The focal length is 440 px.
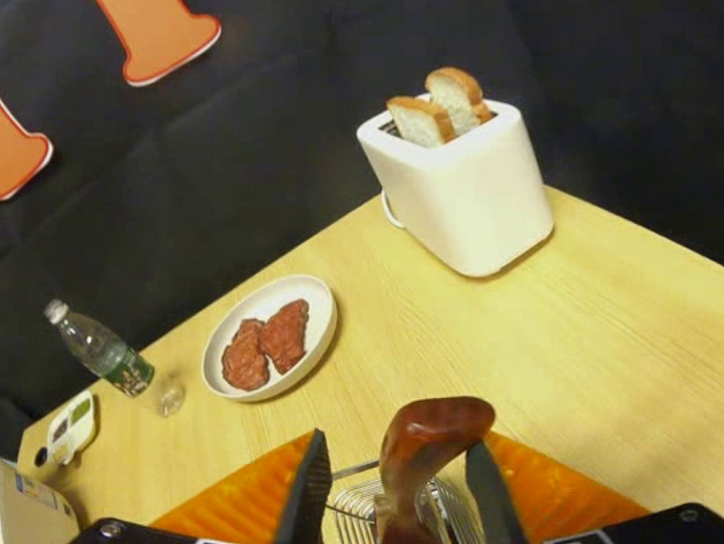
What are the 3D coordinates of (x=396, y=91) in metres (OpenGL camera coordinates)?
(0.053, 0.326, -0.629)

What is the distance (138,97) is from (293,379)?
0.484 meters

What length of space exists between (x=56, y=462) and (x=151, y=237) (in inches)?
18.85

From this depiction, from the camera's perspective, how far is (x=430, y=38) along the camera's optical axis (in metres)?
0.593

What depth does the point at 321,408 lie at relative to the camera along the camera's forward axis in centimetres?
39.6

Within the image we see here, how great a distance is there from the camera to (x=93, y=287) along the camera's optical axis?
2.044 ft

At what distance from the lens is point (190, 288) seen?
0.688m

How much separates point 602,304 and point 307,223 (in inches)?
19.45

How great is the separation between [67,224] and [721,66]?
966mm

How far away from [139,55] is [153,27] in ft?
0.165

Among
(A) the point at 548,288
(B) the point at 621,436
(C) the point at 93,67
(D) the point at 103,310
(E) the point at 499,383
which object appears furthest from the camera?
(D) the point at 103,310

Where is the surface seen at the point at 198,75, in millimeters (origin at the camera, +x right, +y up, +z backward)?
(-239, 313, -522)

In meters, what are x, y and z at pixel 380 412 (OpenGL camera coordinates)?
(0.015, -0.140, -0.359)

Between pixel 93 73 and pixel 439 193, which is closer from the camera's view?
pixel 439 193

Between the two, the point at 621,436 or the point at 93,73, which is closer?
the point at 621,436

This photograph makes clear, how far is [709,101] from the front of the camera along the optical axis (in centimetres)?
38.3

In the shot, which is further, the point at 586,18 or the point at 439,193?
the point at 586,18

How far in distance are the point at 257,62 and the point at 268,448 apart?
1.852 ft

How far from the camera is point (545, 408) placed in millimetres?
284

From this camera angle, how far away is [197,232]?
25.31 inches

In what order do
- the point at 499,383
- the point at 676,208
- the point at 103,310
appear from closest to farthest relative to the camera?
the point at 499,383, the point at 676,208, the point at 103,310

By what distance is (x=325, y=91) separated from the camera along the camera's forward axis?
597mm

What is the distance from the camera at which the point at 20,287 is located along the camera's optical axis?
571 mm
